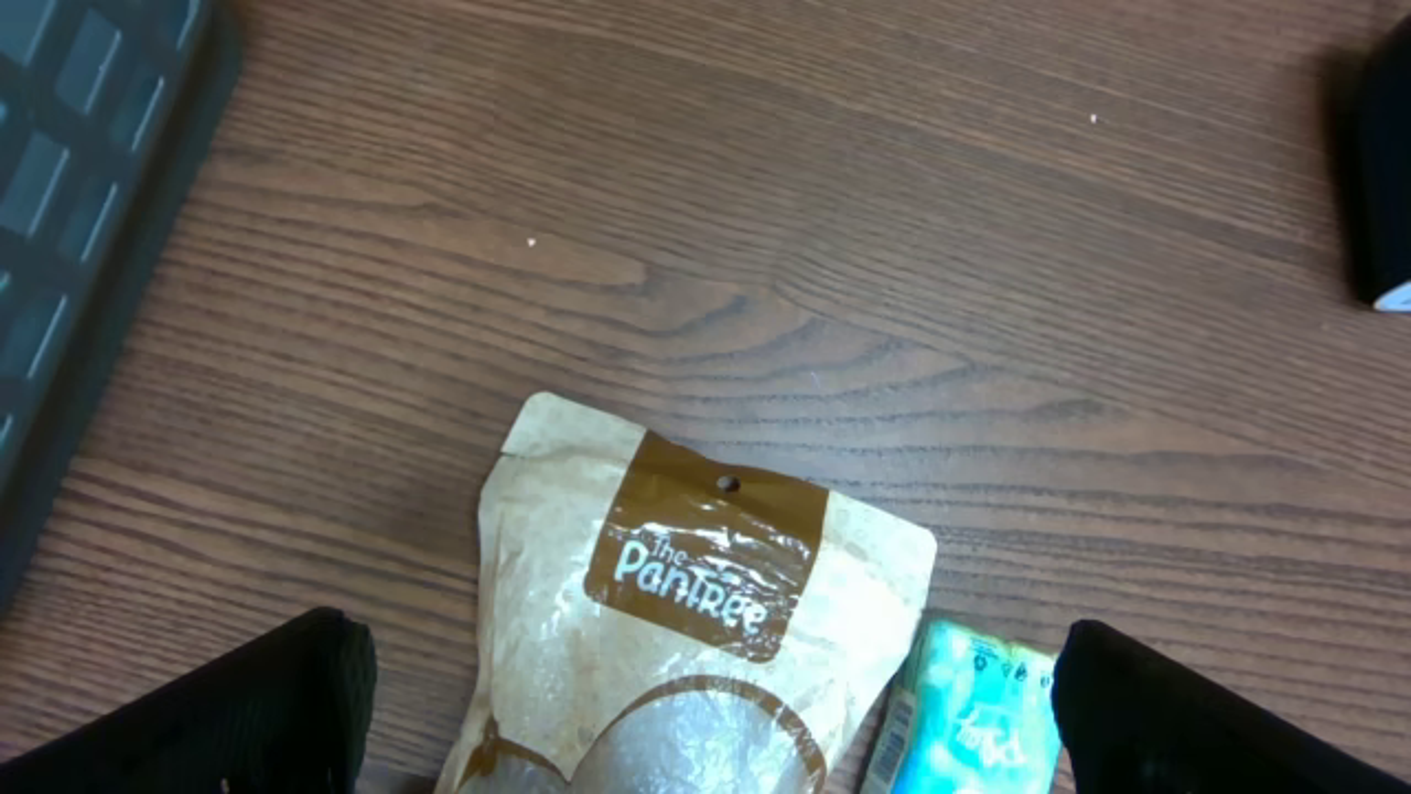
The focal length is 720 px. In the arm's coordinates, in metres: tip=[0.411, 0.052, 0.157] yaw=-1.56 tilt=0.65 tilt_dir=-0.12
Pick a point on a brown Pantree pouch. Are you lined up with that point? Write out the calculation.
Brown Pantree pouch: pixel (702, 592)
Spot straight below the gripper: (660, 582)
Error right in the picture ≈ 0.014 m
Error up in the picture ≈ -0.003 m
Picture right, in the arm's axes = (cos(yaw), sin(yaw)) = (cos(-1.56), sin(-1.56)) = (0.011, -1.000)
Picture up, in the arm's axes = (-sin(yaw), cos(yaw)) = (1.000, 0.011)
Move = error right × picture right + error up × picture up = 0.014 × (0.011, -1.000) + (-0.003) × (1.000, 0.011) = (-0.003, -0.014) m
New position = tip + move = (0.411, 0.052) + (-0.003, -0.014) = (0.408, 0.038) m
Distance to move = √((-0.003)² + (-0.014)²) = 0.014 m
Lined up (within 0.02 m)? 0.014 < 0.02, so yes
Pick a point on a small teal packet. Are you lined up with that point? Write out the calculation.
Small teal packet: pixel (966, 742)
Spot straight below the gripper: (660, 582)
Error right in the picture ≈ 0.100 m
Error up in the picture ≈ -0.050 m
Picture right, in the arm's axes = (cos(yaw), sin(yaw)) = (cos(-1.56), sin(-1.56)) = (0.011, -1.000)
Picture up, in the arm's axes = (-sin(yaw), cos(yaw)) = (1.000, 0.011)
Move = error right × picture right + error up × picture up = 0.100 × (0.011, -1.000) + (-0.050) × (1.000, 0.011) = (-0.049, -0.101) m
New position = tip + move = (0.411, 0.052) + (-0.049, -0.101) = (0.362, -0.049) m
Distance to move = √((-0.049)² + (-0.101)²) = 0.112 m
Lined up (within 0.02 m)? 0.112 ≥ 0.02, so no
